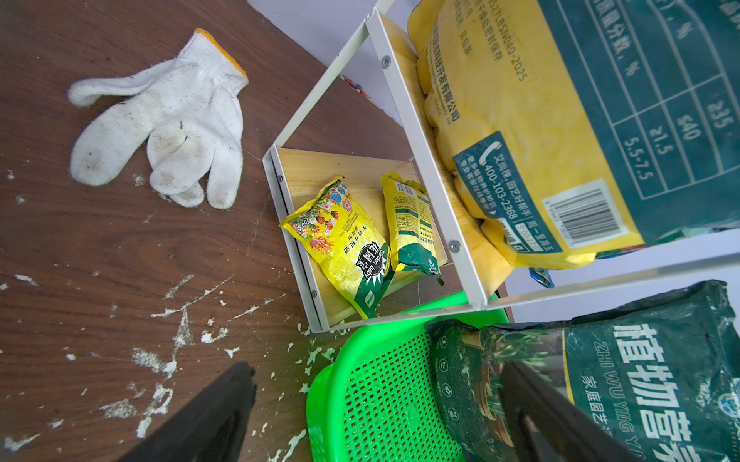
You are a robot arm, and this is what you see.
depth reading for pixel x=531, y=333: 32.2 centimetres
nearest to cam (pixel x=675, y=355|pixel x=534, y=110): pixel x=534, y=110
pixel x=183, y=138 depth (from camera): 24.9 centimetres
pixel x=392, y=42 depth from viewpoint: 18.1 centimetres
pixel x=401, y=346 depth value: 37.0 centimetres
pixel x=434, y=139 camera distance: 17.9 centimetres
